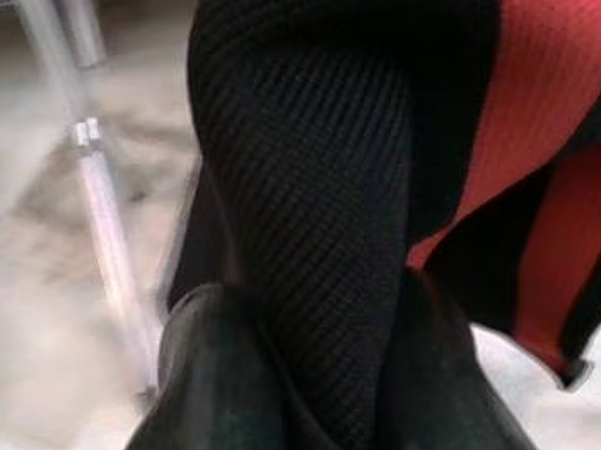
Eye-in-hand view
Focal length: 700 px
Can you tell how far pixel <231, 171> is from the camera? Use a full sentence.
Pixel <231, 171> sits 2.6 in from the camera.

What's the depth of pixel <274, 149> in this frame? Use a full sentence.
Looking through the camera, pixel <274, 149> is about 2.6 in away.

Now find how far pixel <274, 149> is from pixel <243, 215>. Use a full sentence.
As the crow flies, pixel <243, 215> to pixel <274, 149> is 0.3 in.

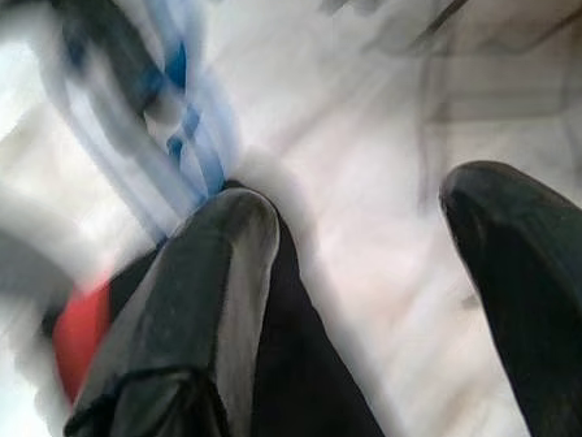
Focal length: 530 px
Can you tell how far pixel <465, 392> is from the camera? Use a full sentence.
Pixel <465, 392> sits 35.6 in from the camera.

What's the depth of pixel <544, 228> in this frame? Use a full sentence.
Looking through the camera, pixel <544, 228> is about 2.7 in away.

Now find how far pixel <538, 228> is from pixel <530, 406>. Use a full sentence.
As the crow flies, pixel <530, 406> to pixel <538, 228> is 1.1 in.

